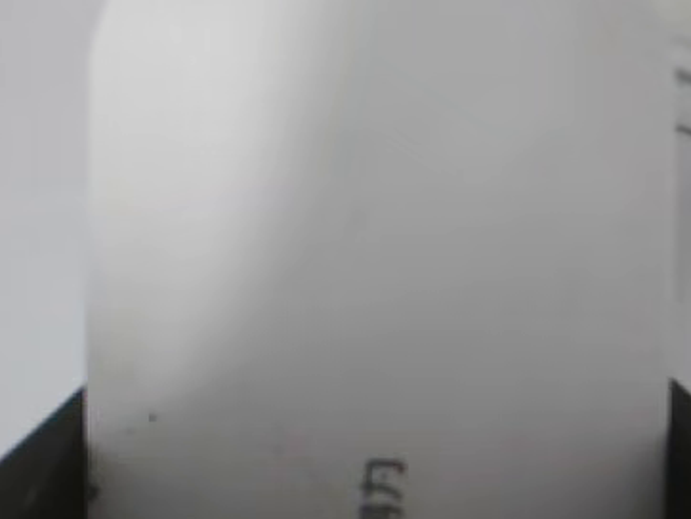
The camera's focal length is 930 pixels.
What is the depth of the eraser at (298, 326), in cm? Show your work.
Real size ≈ 5.8 cm
Edges: (89, 325), (665, 329)
Size in pixels = sqrt((665 - 89)^2 + (329 - 325)^2) = 576 px
Depth = focal length * real size / size in pixels = 930 * 5.8 / 576 = 9.4 cm
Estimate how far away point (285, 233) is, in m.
0.09
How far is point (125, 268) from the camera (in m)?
0.09
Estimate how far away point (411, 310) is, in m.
0.09
